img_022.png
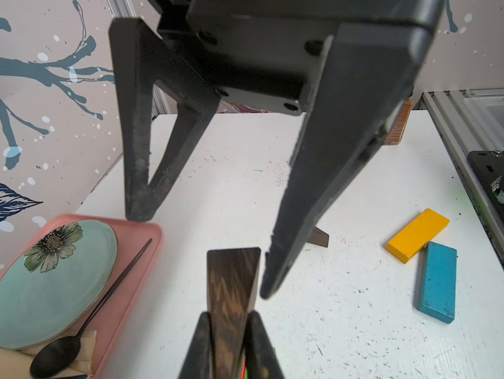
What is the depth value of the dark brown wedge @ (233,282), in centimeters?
~9.8cm.

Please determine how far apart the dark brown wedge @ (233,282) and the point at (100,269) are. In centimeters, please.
~37.1cm.

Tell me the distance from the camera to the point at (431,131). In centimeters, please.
~53.1cm.

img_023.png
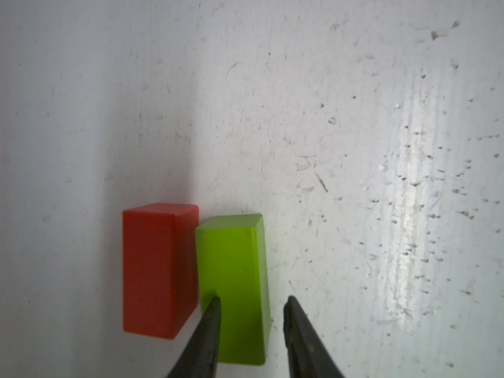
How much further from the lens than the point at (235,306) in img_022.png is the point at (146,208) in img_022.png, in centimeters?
~2.7cm.

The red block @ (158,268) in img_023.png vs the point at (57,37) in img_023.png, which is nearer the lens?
The red block @ (158,268) in img_023.png.

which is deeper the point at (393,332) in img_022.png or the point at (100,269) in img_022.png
The point at (100,269) in img_022.png.

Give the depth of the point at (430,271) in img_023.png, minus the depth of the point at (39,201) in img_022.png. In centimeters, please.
-34.6cm.

